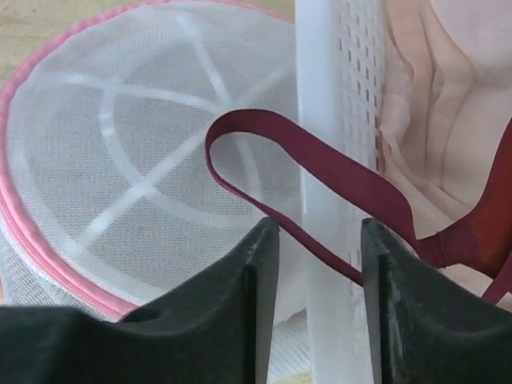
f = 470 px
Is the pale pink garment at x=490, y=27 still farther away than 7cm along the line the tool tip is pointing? Yes.
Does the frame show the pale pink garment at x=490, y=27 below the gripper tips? No.
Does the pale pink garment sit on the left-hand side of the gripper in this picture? No.
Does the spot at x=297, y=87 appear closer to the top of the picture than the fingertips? Yes.
